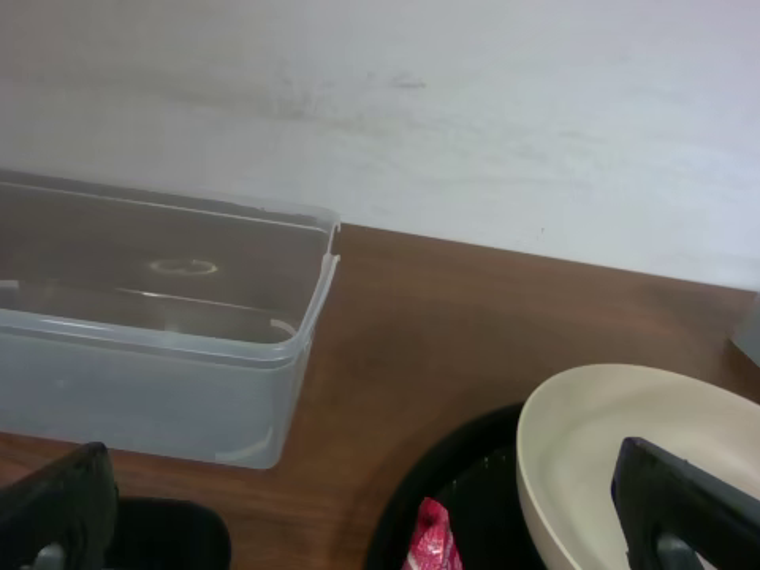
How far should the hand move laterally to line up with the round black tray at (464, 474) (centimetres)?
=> 5.8 cm to the right.
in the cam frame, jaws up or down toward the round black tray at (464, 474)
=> Down.
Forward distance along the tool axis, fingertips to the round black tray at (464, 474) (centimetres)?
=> 15.7 cm.
